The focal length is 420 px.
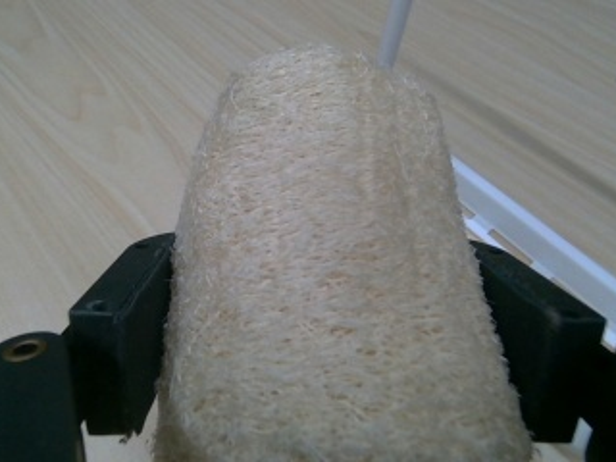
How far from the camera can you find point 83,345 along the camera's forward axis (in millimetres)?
62

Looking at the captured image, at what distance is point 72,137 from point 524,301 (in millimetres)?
226

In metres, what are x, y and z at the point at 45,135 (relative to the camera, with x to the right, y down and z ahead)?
(-0.143, -0.052, 0.215)

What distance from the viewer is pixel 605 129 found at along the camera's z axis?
248 millimetres

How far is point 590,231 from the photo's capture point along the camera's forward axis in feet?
0.68

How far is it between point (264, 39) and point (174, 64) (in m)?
0.06

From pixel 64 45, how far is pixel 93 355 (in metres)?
0.27

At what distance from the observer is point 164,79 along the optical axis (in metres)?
0.24

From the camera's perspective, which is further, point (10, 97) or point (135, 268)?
point (10, 97)

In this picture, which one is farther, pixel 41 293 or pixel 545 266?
pixel 545 266

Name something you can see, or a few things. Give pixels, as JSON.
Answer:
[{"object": "loofah sponge", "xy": [326, 280]}]

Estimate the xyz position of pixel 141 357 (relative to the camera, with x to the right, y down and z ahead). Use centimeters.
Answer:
(-2.8, 2.2, 6.9)

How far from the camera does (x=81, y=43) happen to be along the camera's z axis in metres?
0.26

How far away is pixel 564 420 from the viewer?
0.07 metres

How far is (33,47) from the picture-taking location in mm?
254

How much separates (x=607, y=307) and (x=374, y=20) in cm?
22.2

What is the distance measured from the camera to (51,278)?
172 millimetres

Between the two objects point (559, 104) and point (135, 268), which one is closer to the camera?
point (135, 268)
